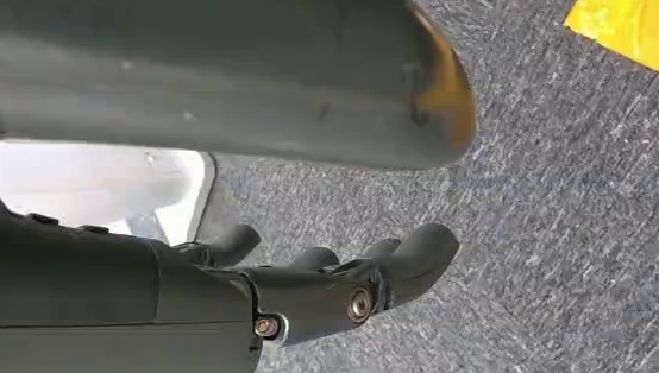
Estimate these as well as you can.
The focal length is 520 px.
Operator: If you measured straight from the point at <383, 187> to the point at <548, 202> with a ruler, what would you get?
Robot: Around 231 mm.
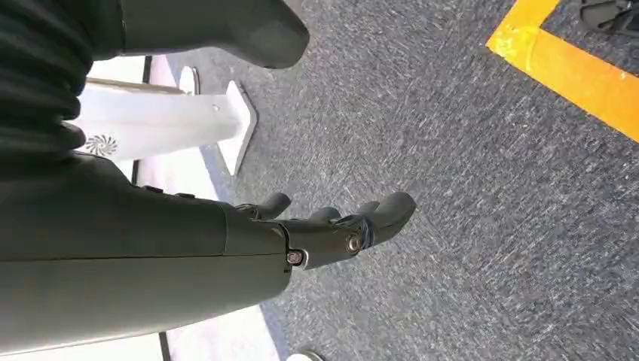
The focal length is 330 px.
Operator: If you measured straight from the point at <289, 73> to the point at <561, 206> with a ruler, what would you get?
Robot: Around 714 mm.
